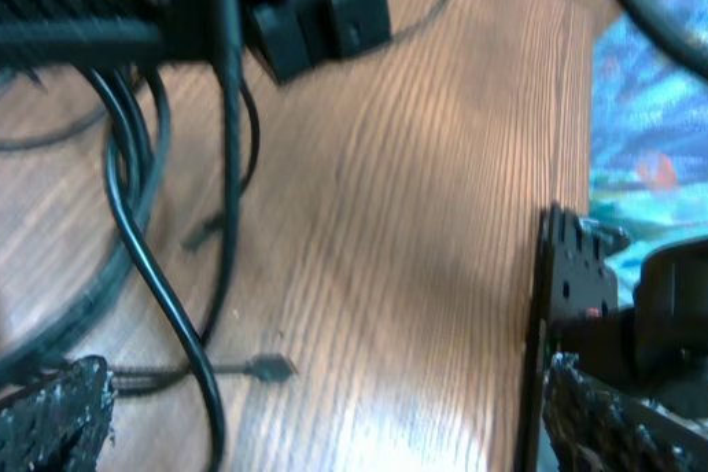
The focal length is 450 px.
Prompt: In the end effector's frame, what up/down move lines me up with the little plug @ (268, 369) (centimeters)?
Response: 13.7 cm down

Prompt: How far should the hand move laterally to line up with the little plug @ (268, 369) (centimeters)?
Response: 4.2 cm to the left

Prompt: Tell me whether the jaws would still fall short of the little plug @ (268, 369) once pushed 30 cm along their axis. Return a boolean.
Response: False

